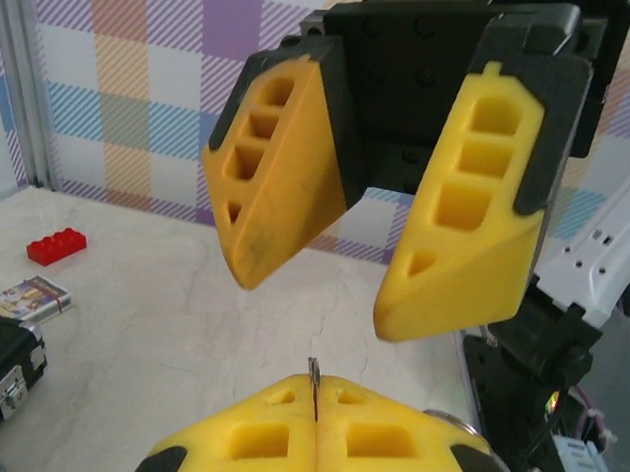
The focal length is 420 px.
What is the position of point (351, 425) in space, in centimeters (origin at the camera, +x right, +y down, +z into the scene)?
(0.6, 3.2, 7.0)

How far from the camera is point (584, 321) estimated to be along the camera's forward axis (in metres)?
0.364

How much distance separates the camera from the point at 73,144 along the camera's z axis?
29.60 inches

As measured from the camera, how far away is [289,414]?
0.073 metres

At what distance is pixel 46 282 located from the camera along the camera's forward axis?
19.04 inches

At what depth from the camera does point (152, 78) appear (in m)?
0.680

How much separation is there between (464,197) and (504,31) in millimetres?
44

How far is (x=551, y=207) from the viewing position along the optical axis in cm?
8.7

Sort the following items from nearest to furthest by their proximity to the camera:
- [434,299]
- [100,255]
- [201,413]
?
[434,299] < [201,413] < [100,255]

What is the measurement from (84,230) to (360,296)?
0.420 m

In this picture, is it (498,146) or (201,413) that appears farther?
(201,413)

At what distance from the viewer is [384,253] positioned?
0.757m

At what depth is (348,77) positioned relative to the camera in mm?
136

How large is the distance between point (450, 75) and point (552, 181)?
0.180ft

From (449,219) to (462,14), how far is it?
0.059 m

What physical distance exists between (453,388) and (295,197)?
427mm

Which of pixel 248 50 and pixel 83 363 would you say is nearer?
pixel 83 363

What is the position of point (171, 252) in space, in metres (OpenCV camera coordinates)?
(-0.210, 0.024, 0.612)

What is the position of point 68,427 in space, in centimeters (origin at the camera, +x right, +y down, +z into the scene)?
(-21.4, 16.6, 35.7)

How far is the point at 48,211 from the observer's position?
65.0 cm

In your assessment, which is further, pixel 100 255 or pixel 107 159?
pixel 107 159

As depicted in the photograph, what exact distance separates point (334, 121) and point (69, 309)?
466 mm

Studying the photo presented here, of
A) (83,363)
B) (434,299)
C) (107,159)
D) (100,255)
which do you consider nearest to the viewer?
(434,299)
